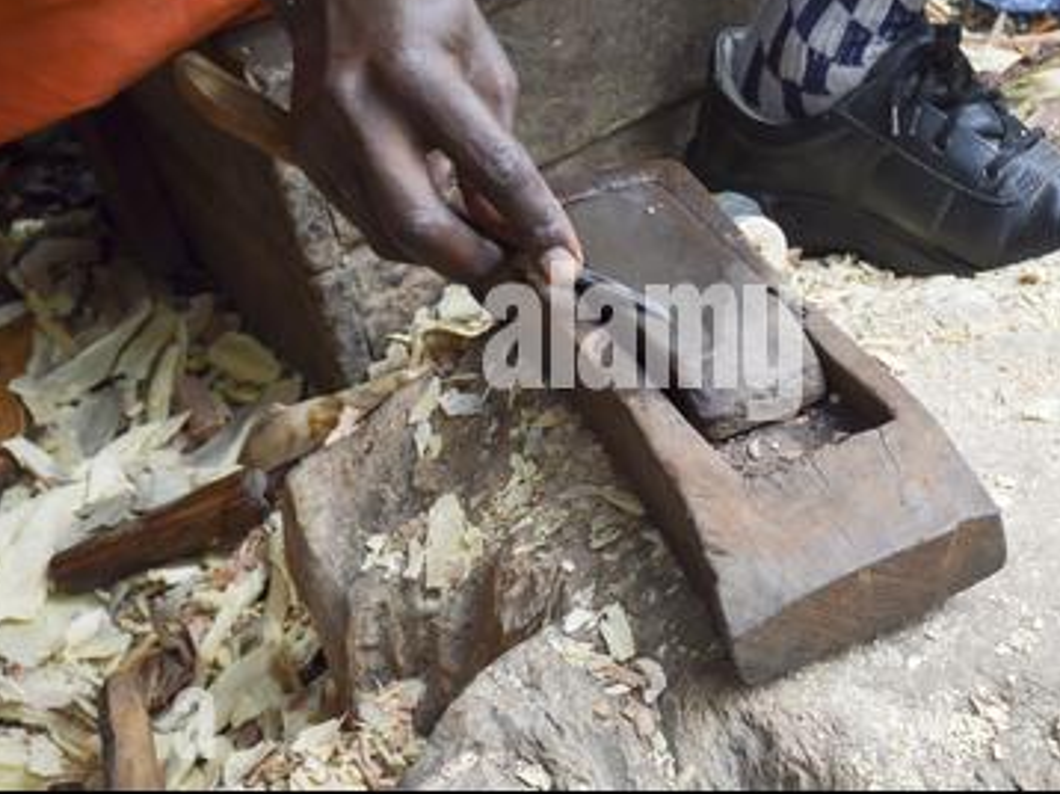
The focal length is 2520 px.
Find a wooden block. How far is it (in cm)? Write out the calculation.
Pixel: (797, 481)
Edges: (584, 191), (904, 623)
Size in pixels = √((904 − 584)² + (623 − 191)²) = 538 px
Real size ≈ 23.0 cm
Depth = focal length × real size ÷ size in pixels = 2520 × 23.0 ÷ 538 = 107.7 cm
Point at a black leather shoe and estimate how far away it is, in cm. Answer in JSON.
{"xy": [925, 173], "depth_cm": 140.2}
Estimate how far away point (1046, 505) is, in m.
1.131
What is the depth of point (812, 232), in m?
1.458
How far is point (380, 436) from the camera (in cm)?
123.9
